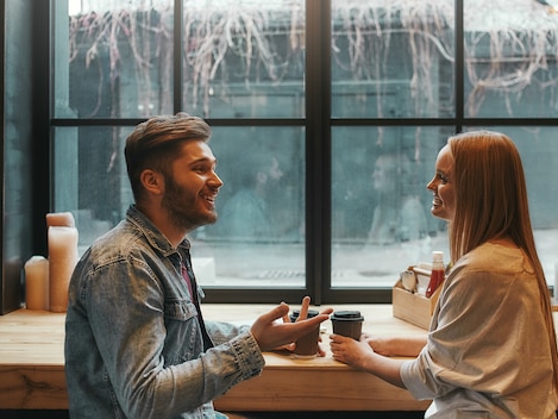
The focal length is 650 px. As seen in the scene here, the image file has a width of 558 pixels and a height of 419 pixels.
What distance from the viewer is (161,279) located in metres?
1.39

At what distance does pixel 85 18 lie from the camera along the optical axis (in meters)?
2.84

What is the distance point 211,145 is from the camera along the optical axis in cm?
278

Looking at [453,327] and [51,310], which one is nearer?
[453,327]

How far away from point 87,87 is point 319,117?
1.01 metres

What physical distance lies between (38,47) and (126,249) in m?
1.79

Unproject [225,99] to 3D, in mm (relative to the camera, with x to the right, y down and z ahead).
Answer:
(-226, -467, 2786)

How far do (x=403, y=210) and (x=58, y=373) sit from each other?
60.4 inches

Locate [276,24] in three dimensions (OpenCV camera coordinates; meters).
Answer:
(-0.01, -0.78, 2.77)

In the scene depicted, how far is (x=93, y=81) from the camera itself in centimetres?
285

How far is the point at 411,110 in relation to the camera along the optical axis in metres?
2.74

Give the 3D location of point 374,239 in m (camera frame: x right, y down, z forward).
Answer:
(0.41, 0.13, 2.78)

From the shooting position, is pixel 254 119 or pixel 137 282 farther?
pixel 254 119

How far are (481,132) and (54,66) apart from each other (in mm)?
2015

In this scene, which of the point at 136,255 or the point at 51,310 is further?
the point at 51,310

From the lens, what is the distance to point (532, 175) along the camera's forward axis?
2.78 m

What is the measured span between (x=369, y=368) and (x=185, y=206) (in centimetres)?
65

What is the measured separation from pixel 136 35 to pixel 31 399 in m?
1.59

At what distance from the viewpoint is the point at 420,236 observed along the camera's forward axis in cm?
277

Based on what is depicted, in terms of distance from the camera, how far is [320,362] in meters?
1.85

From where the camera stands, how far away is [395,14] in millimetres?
2747
